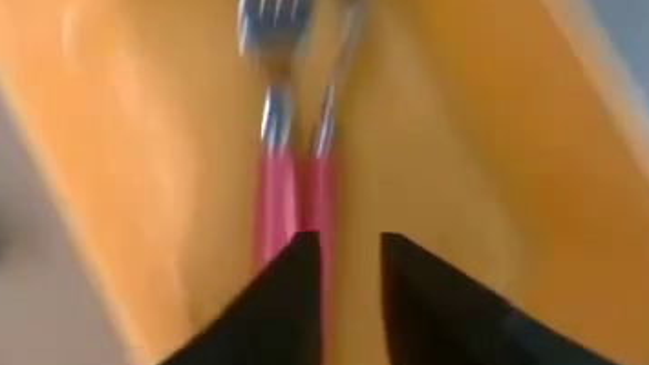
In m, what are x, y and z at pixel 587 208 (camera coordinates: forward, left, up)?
(0.181, -0.079, -0.008)

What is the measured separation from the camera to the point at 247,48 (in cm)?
21.2

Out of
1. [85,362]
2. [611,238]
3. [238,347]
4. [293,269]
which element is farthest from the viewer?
[85,362]

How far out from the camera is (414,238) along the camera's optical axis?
8.34 inches

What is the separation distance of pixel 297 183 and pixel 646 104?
0.459ft

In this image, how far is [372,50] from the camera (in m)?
0.21

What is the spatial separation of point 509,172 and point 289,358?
0.16 m

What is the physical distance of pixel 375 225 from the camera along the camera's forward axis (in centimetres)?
21.0

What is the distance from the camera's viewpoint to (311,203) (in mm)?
197

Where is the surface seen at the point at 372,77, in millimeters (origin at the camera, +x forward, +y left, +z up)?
(212, -17, 38)

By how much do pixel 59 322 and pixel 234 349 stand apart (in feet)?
0.54

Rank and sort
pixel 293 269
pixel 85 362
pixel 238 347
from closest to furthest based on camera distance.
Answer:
pixel 238 347, pixel 293 269, pixel 85 362

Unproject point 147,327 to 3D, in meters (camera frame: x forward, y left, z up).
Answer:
(0.195, 0.058, -0.048)

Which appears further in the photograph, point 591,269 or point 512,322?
point 591,269

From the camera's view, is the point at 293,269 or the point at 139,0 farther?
the point at 139,0

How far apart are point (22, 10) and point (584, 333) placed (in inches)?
7.72

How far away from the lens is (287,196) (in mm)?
194

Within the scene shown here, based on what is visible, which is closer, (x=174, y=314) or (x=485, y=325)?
(x=485, y=325)

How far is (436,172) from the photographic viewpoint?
0.21 m

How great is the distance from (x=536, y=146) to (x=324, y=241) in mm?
74

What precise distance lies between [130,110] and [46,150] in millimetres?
52

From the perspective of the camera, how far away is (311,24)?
209 millimetres

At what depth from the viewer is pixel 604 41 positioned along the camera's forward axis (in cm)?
22.9
